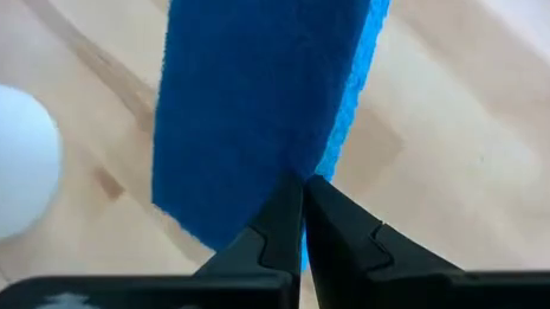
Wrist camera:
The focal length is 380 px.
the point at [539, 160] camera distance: 20.6 centimeters
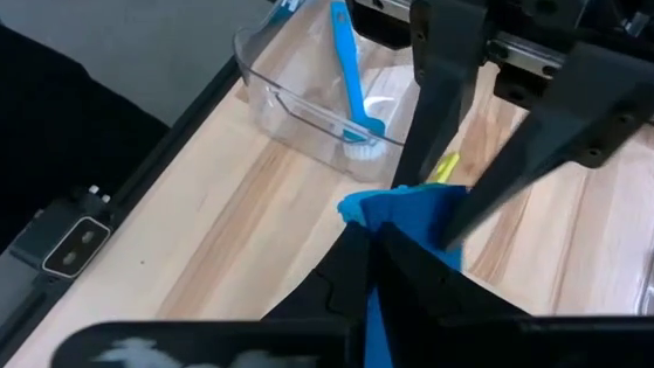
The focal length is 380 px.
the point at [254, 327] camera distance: 3.5 centimeters
